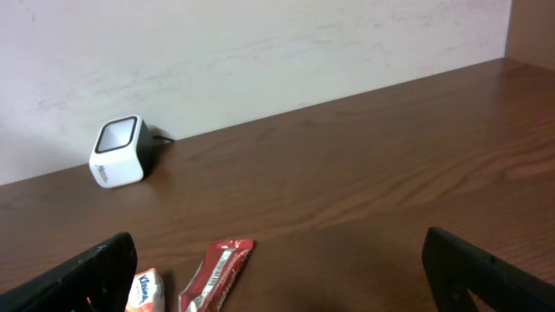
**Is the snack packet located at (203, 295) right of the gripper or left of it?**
left

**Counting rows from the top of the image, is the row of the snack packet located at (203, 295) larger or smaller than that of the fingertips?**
larger

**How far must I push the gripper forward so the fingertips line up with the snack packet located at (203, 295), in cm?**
9.7 centimeters

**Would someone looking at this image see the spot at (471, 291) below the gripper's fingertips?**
yes

